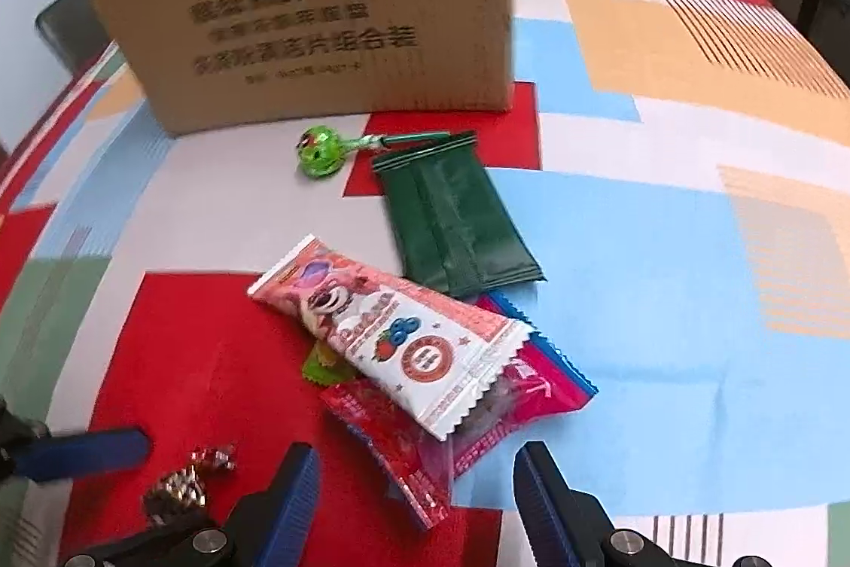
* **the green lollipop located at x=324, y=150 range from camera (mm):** 213
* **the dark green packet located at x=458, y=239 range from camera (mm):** 186
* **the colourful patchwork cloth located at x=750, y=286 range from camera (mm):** 168
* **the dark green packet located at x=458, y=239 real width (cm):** 4.8
